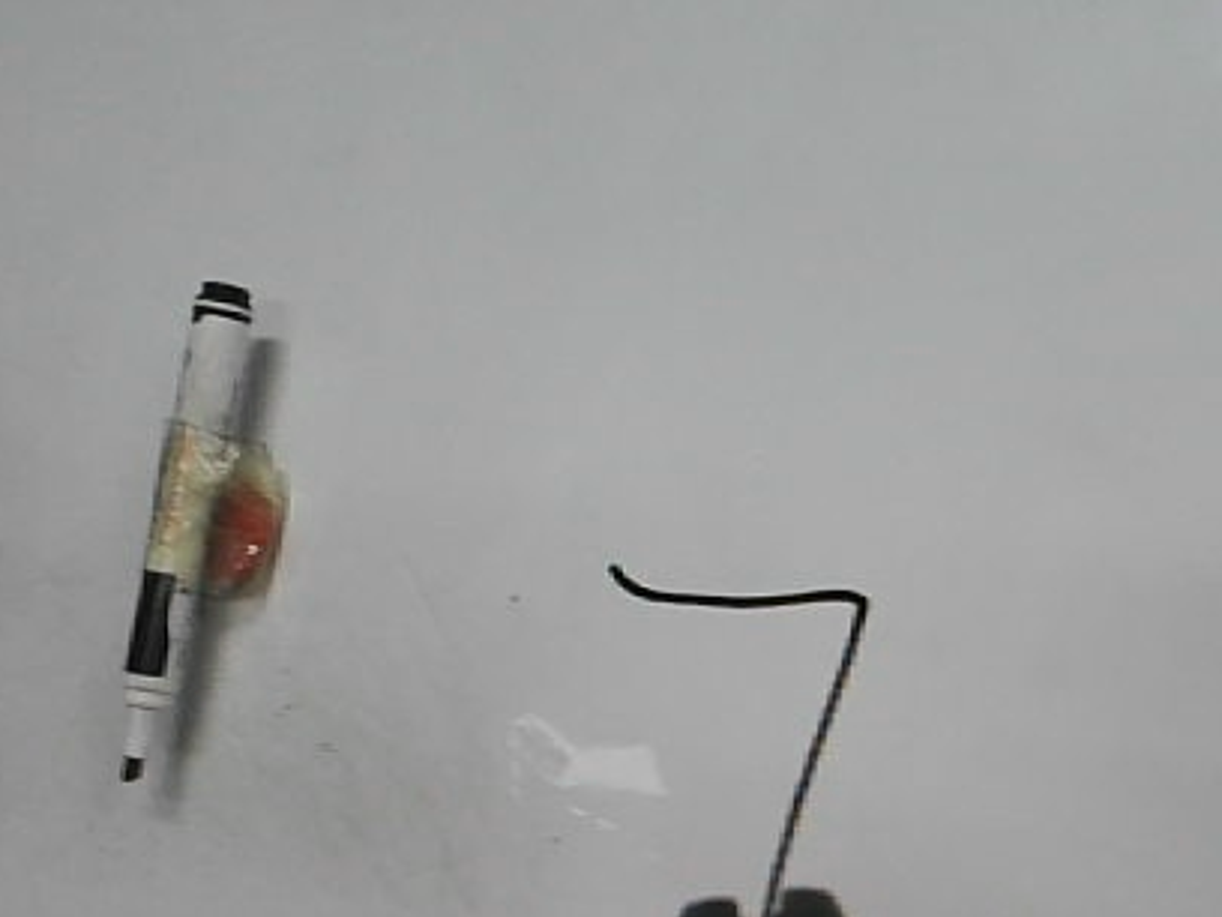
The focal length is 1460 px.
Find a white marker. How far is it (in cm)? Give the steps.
Position in the image: (196, 459)
Edge pixels: (127, 781), (233, 286)
Size in the image = sqrt((233 - 127)**2 + (781 - 286)**2) = 506 px
Actual size ~ 13.6 cm
Distance = focal length * actual size / size in the image = 1460 * 13.6 / 506 = 39.2 cm
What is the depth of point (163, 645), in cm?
39.6
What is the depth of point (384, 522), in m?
0.394
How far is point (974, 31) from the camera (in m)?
0.331
